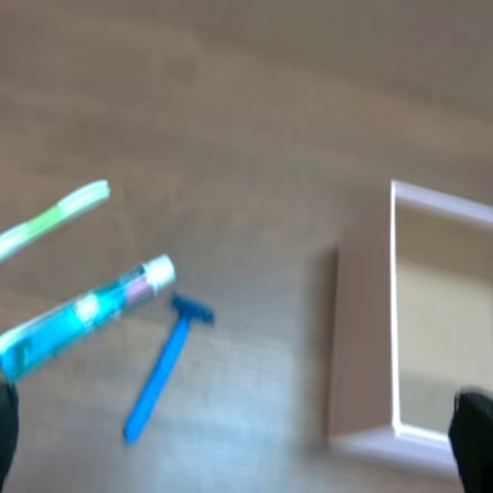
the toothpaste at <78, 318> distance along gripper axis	20.9 centimeters.
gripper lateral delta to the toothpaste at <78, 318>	Left by 12.0 centimeters.
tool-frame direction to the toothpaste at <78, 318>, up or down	Down.
